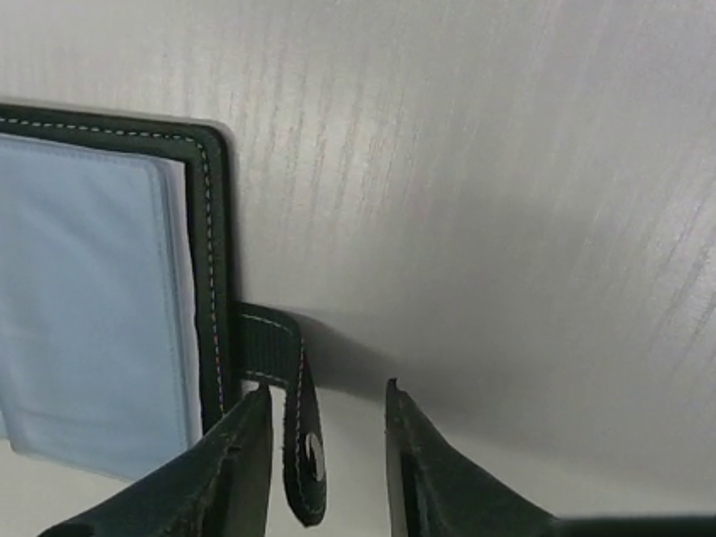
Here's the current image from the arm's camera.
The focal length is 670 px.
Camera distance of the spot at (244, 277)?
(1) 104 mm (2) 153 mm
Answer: 2
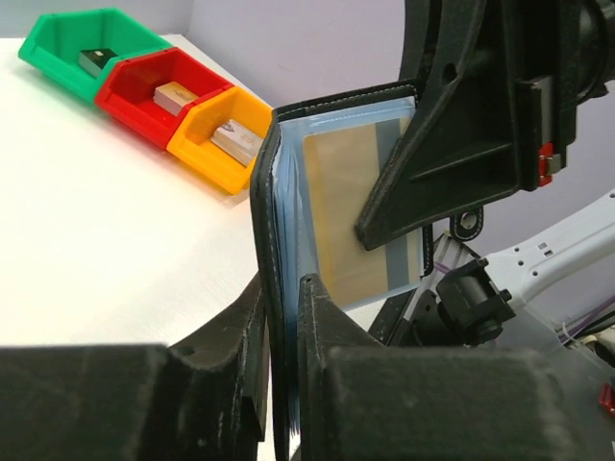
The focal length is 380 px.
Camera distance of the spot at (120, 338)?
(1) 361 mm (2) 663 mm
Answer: 1
